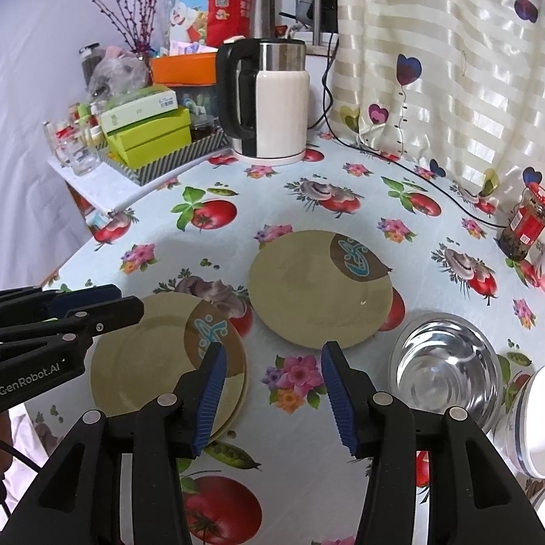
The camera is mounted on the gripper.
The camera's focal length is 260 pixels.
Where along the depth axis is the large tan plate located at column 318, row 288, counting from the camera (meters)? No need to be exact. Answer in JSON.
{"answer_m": 0.27}
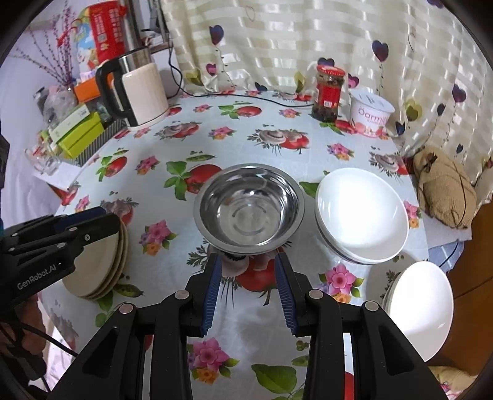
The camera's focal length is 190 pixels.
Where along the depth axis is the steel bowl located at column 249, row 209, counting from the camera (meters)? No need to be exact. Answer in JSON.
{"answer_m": 0.26}
